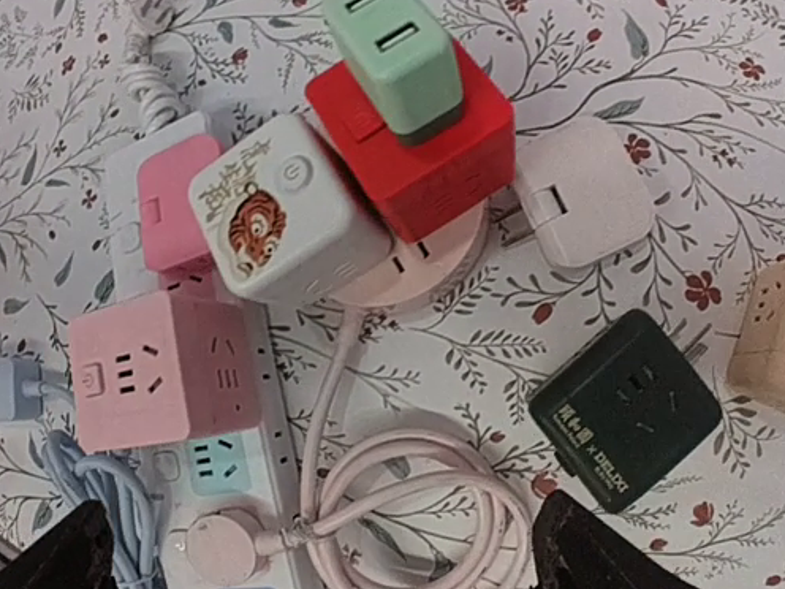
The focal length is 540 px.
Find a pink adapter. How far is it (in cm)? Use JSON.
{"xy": [160, 360], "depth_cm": 19.8}
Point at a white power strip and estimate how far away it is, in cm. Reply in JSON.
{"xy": [247, 469], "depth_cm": 23.8}
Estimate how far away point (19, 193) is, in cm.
38.6
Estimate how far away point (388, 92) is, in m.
0.144
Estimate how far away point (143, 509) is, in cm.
23.3
